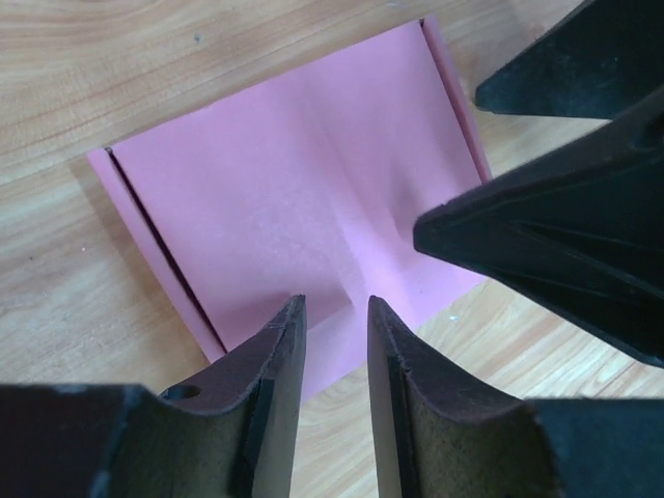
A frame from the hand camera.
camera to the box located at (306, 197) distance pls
152 mm.

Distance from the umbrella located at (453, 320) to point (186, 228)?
No umbrella in view, so I can't say.

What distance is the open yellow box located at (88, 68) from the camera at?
I can't find the open yellow box in this picture.

